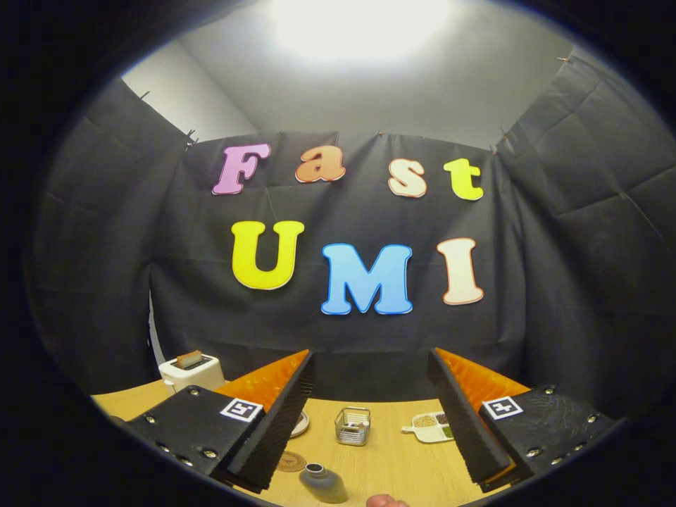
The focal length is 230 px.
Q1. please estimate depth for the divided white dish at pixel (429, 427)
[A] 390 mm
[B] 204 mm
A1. [A] 390 mm

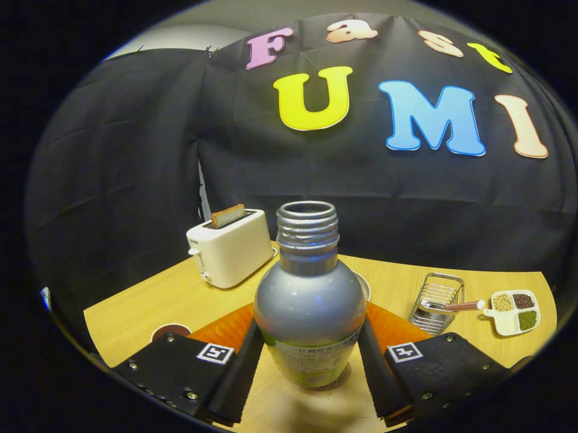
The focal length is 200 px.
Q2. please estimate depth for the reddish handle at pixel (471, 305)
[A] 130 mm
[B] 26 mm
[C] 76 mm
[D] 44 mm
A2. [A] 130 mm

